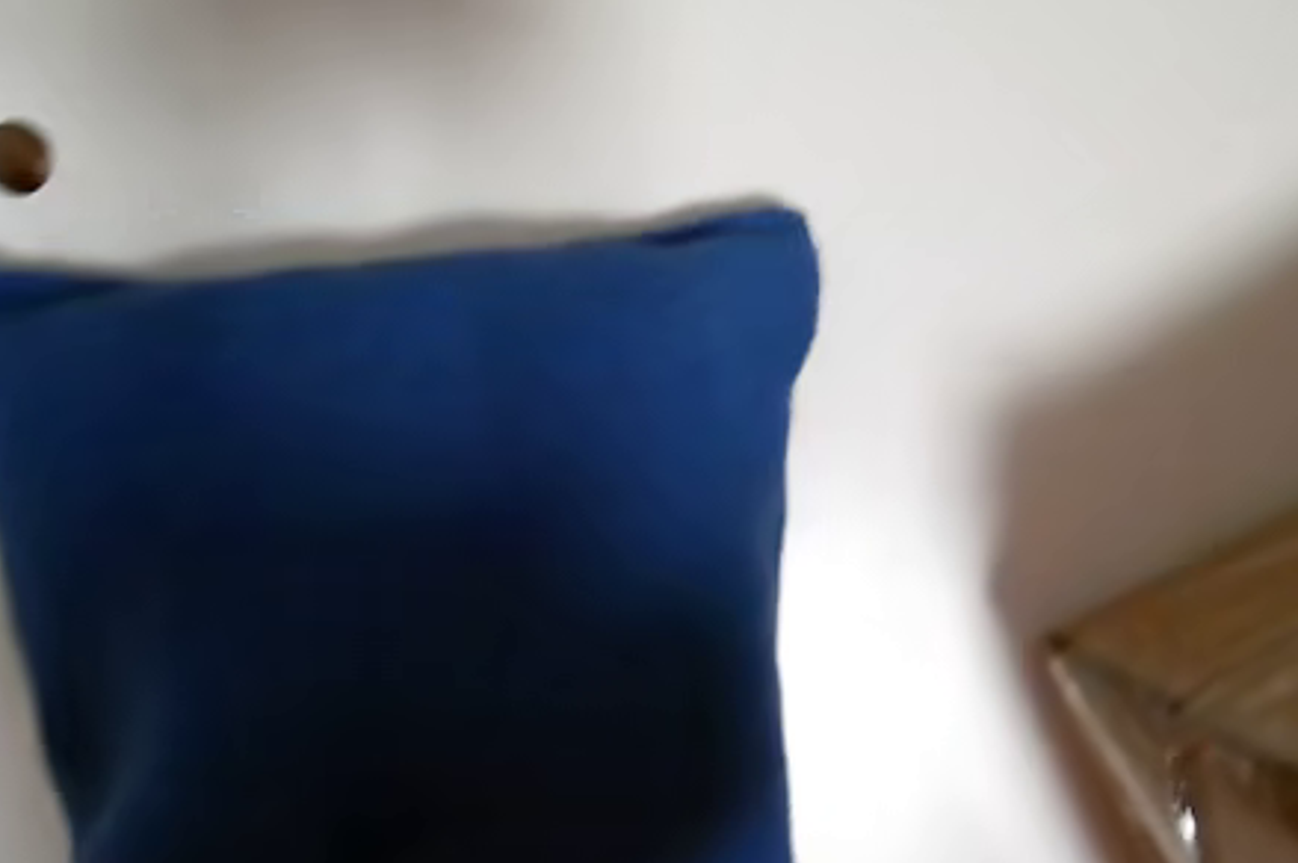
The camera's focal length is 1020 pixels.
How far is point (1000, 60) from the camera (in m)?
0.115
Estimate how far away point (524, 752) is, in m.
0.114
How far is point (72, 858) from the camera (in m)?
0.121
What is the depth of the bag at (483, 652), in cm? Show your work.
True size ≈ 8.5 cm
Edges: (33, 682), (773, 633)
Apparent size = sqrt((773 - 33)^2 + (682 - 633)^2) = 742 px
Distance from the camera = focal length * true size / apparent size = 1020 * 8.5 / 742 = 11.7 cm
